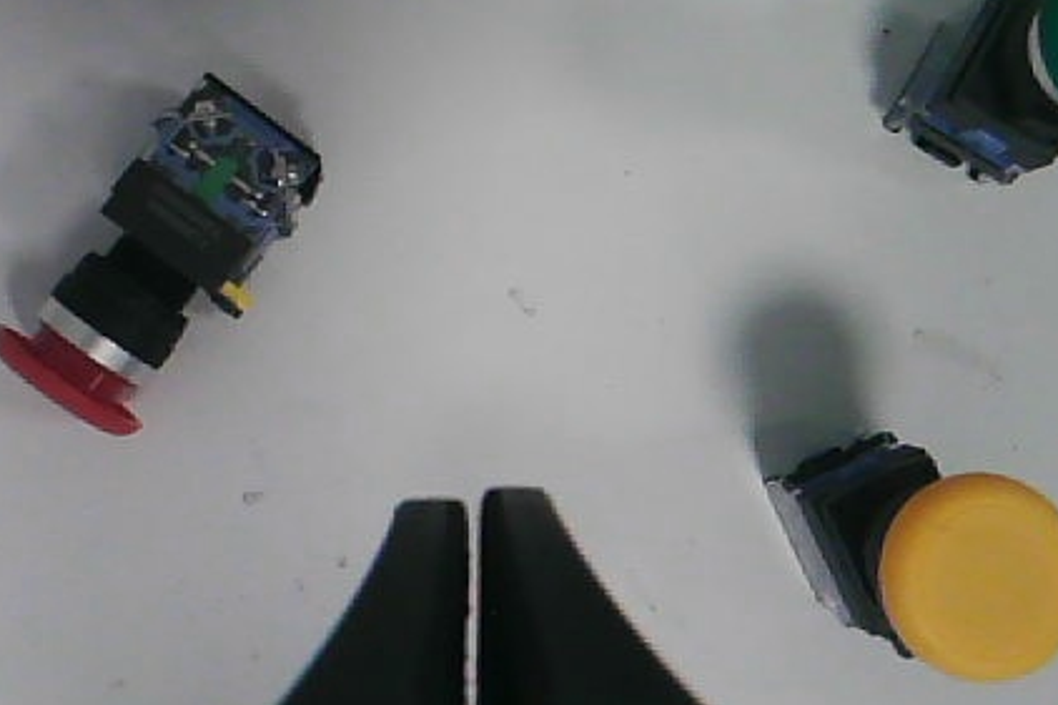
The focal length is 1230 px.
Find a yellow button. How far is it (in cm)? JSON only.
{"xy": [981, 575], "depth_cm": 23.1}
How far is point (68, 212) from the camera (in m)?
0.297
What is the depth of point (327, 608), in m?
0.295
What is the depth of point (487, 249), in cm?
30.5
